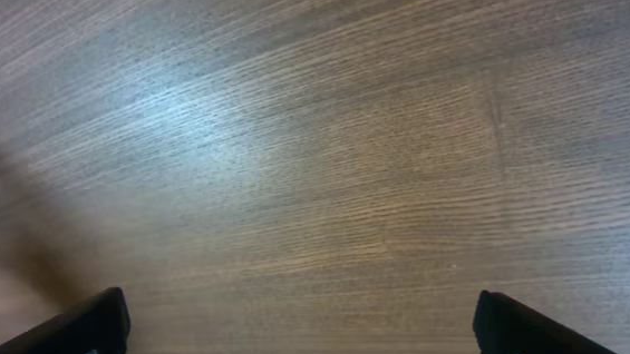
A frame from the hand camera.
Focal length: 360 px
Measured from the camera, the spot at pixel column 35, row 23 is 263 mm away.
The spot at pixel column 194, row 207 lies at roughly 275 mm from the camera.
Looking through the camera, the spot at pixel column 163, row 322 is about 325 mm away.
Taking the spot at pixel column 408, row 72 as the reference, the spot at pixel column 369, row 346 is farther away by 66 mm.
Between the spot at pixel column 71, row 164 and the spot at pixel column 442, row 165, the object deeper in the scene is the spot at pixel column 71, row 164.
